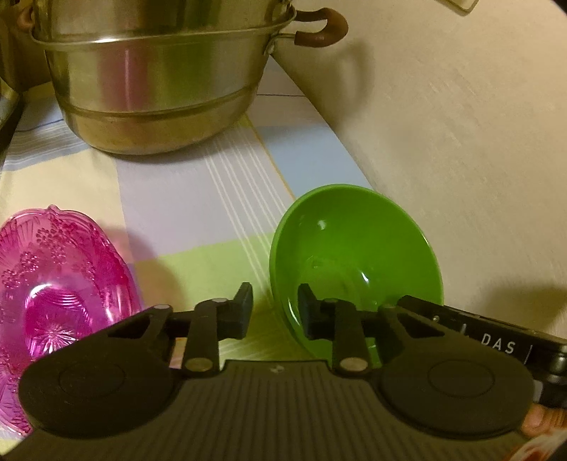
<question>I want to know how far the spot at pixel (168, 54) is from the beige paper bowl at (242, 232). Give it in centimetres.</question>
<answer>Not in frame</answer>
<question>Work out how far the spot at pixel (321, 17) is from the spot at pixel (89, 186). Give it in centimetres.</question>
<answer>30.3</answer>
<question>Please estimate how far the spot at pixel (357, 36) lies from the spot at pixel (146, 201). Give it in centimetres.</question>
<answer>34.1</answer>
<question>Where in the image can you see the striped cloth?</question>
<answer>(198, 199)</answer>
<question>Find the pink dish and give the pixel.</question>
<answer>(60, 280)</answer>
